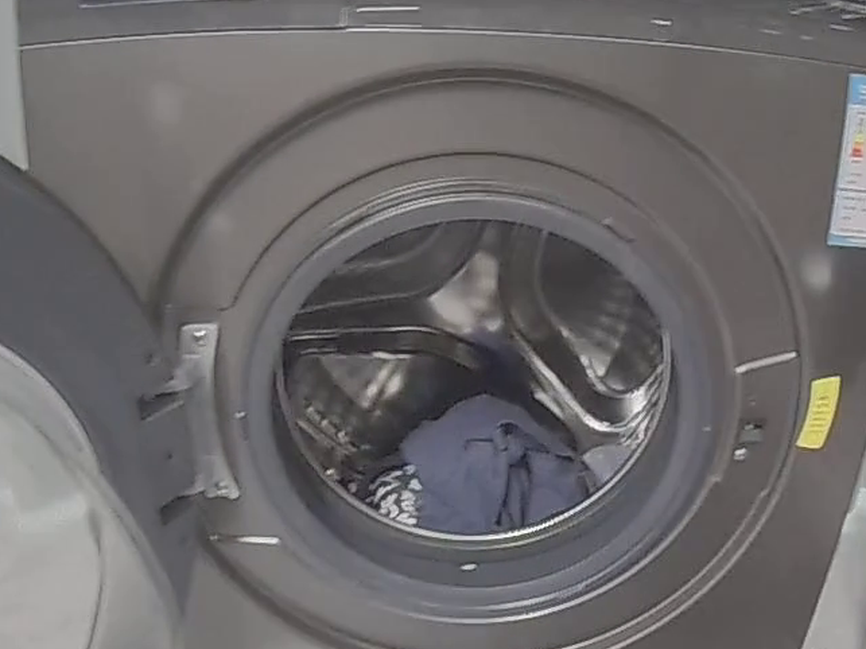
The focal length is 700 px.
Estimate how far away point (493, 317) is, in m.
0.750
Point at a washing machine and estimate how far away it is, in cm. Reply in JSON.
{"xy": [136, 374], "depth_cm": 38.5}
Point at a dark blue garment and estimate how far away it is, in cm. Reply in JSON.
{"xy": [486, 461], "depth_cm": 63.8}
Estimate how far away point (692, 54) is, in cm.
38.1
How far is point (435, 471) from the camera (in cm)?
65.5
